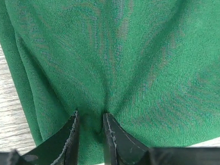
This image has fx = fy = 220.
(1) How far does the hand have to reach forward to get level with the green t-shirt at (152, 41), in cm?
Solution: Approx. 4 cm
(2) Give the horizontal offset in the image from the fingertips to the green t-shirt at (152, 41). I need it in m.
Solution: Right 0.04 m
